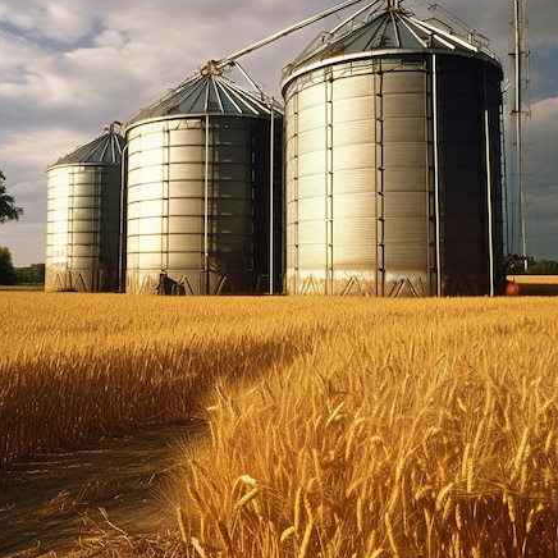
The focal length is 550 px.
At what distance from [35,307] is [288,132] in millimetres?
17135

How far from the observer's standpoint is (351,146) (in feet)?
79.8

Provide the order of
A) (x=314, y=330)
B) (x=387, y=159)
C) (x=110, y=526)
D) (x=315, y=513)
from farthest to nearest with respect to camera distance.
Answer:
(x=387, y=159) → (x=314, y=330) → (x=110, y=526) → (x=315, y=513)

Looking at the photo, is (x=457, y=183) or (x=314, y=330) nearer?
(x=314, y=330)

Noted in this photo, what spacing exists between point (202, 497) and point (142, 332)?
6.29 metres

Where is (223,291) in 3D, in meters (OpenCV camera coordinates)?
(-2.95, 0.62, 28.83)

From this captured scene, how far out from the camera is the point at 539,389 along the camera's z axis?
2.73m

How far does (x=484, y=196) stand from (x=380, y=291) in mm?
6537

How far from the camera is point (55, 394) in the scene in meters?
5.64

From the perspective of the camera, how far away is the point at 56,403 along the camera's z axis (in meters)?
5.68

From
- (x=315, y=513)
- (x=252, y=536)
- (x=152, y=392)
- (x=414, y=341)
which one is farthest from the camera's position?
(x=152, y=392)

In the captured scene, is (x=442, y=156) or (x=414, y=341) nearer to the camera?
(x=414, y=341)

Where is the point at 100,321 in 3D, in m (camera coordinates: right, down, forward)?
(-3.49, 0.83, 10.51)

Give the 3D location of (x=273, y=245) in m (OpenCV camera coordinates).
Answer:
(-0.33, -1.84, 29.49)

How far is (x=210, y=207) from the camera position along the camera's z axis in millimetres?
29281

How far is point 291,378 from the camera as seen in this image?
3.42m

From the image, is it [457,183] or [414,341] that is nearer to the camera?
[414,341]

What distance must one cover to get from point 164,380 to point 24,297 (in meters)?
18.2

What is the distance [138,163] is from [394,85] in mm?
15217

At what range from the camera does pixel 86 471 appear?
496 centimetres

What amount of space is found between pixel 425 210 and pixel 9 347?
20165 millimetres

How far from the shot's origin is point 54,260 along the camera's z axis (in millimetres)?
39284

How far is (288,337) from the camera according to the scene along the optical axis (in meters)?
8.99
